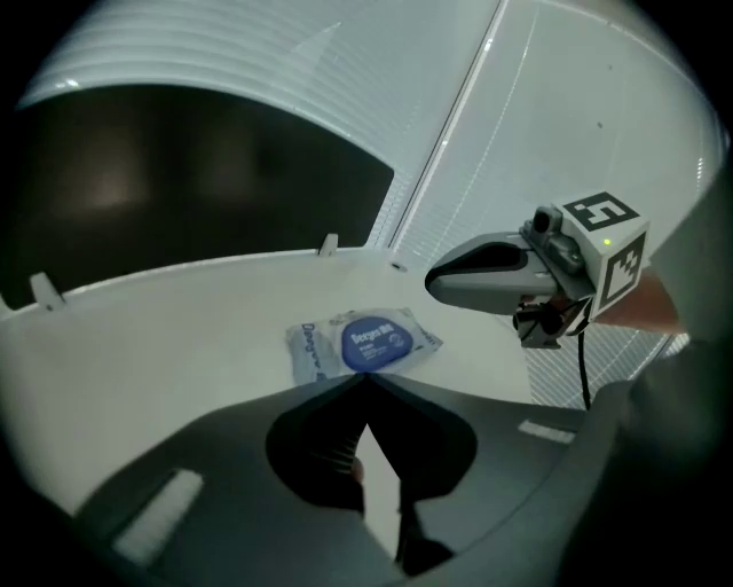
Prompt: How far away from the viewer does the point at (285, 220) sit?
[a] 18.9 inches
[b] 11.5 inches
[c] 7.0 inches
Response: b

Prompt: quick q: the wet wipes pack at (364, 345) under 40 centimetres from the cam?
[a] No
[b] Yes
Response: b

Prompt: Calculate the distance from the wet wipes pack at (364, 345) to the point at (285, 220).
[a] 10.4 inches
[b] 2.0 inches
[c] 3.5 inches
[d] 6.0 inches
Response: a

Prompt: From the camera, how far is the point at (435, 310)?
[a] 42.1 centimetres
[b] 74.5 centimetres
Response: a

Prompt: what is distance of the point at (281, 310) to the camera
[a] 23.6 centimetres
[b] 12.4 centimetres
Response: a

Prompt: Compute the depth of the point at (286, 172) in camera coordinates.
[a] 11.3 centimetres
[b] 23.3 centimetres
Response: b

